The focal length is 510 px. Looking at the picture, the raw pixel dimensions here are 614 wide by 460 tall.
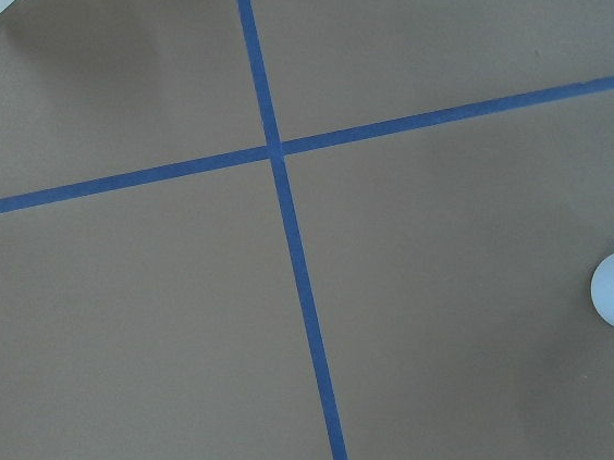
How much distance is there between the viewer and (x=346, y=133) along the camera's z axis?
369mm

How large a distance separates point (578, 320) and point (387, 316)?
141 mm

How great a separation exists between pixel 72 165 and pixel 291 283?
17.7 cm

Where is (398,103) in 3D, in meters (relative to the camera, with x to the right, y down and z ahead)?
(0.067, -0.092, 0.371)

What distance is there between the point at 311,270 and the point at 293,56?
0.514ft

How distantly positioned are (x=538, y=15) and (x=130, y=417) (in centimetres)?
41.7

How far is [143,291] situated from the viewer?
1.186ft

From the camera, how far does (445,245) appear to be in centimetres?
36.7

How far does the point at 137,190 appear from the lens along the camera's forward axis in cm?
36.5

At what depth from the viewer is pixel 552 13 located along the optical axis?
377 millimetres

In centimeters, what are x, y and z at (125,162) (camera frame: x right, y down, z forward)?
(-12.9, -4.8, 36.6)

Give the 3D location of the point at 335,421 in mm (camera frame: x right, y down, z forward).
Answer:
(21, 137, 360)

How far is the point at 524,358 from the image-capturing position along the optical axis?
1.193 feet

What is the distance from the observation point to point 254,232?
36.5 centimetres

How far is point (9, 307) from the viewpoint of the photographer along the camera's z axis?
0.359 meters

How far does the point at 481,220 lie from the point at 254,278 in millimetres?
171

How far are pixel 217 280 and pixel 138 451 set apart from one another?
0.133 meters

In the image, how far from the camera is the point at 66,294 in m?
0.360
